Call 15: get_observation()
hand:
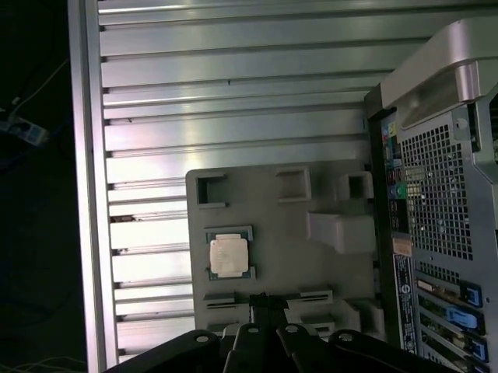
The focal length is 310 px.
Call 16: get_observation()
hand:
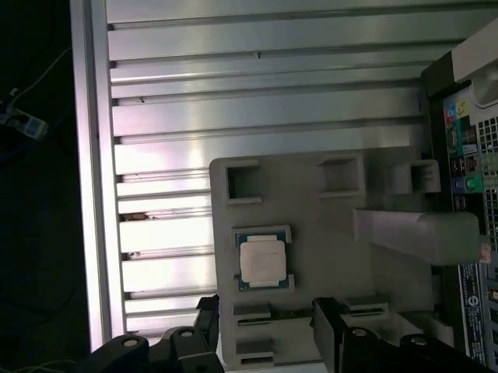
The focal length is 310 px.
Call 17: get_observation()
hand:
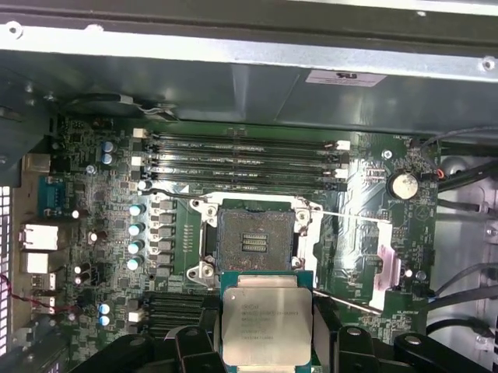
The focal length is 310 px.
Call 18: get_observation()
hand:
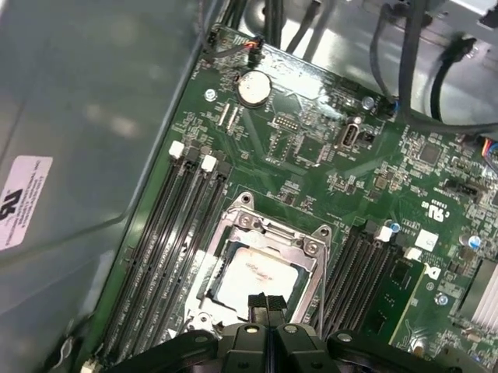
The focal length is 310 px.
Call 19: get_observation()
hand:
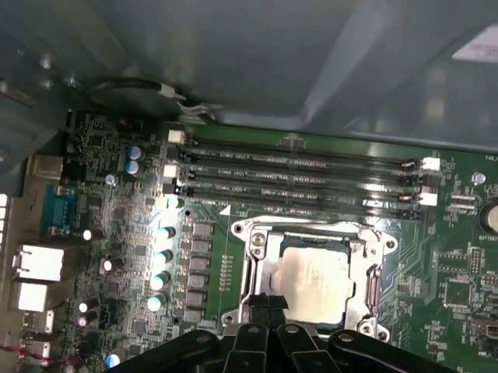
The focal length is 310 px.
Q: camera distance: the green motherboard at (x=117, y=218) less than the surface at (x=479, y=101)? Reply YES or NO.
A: NO
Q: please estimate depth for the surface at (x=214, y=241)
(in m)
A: 0.19 m or so.
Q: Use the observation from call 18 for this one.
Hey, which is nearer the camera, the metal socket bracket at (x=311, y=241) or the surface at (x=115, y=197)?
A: Going with the surface at (x=115, y=197).
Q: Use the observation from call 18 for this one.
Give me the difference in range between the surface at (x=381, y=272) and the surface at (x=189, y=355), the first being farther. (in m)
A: It's 0.11 m farther away.
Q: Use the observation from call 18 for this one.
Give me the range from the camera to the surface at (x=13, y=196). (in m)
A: Estimated at 0.09 m.
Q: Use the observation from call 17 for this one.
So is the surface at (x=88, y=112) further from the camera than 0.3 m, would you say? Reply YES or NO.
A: NO
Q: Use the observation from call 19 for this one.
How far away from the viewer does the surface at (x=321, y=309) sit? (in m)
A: Approximately 0.18 m.
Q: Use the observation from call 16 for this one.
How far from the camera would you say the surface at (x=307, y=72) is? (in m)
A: Around 0.32 m.
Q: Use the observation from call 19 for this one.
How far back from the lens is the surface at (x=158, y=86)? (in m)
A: Somewhere near 0.15 m.
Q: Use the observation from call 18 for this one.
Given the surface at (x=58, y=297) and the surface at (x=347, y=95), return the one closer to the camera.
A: The surface at (x=58, y=297), I think.
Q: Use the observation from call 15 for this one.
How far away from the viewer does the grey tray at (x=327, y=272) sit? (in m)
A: It's roughly 0.37 m from the lens.
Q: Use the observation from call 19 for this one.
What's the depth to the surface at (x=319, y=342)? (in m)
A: I'd say 0.10 m.
